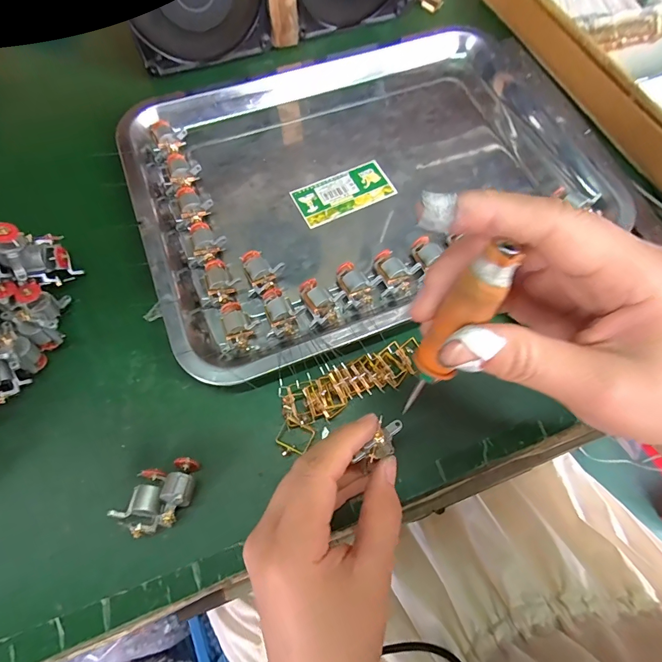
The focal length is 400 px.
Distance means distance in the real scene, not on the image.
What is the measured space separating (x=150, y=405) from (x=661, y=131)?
0.427 m

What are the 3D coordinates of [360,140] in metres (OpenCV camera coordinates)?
(0.026, -0.166, 0.346)

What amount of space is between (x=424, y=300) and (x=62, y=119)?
15.84 inches

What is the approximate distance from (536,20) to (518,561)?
1.598 ft

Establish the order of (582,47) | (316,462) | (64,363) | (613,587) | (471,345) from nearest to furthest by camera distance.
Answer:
1. (471,345)
2. (316,462)
3. (64,363)
4. (613,587)
5. (582,47)

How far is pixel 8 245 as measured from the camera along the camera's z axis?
0.231 meters

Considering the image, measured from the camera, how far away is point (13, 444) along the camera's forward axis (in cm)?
24.8

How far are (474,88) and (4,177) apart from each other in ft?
1.467

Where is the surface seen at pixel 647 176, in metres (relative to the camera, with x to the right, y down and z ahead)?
(0.262, -0.128, 0.327)

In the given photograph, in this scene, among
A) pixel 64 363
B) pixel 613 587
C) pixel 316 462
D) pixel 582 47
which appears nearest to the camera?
pixel 316 462

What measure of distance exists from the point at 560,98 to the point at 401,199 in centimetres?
18.7

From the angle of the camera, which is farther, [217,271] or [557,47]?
[557,47]

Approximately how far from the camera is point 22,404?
0.255m

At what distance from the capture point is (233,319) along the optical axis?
0.264m

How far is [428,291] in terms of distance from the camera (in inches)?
5.96

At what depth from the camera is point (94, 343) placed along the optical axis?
0.272 meters

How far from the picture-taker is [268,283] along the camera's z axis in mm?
274

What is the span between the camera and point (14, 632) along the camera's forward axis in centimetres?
20.7

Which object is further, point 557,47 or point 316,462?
point 557,47

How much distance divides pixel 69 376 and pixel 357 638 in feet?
0.759

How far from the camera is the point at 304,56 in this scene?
0.403m

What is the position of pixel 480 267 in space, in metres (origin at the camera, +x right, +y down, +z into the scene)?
(0.050, -0.021, 0.132)

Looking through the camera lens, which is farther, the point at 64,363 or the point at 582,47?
the point at 582,47
